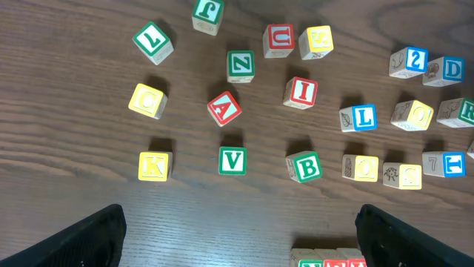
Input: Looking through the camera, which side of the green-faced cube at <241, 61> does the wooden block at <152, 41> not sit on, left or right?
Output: right
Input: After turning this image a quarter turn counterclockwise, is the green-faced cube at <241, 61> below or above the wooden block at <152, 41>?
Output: above
